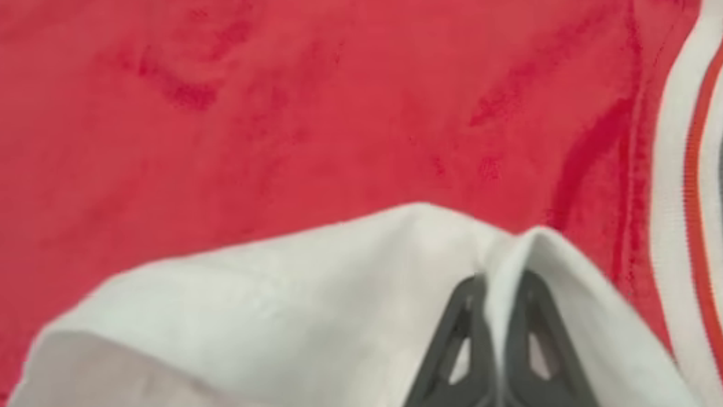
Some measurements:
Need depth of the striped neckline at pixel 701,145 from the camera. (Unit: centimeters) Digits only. 15.4
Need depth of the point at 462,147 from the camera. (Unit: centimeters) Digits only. 18.0
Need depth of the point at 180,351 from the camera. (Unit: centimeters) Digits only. 10.6
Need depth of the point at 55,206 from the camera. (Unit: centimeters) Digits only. 22.5
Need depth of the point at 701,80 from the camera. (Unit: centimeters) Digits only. 16.2
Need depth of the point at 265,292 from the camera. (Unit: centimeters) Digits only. 11.0
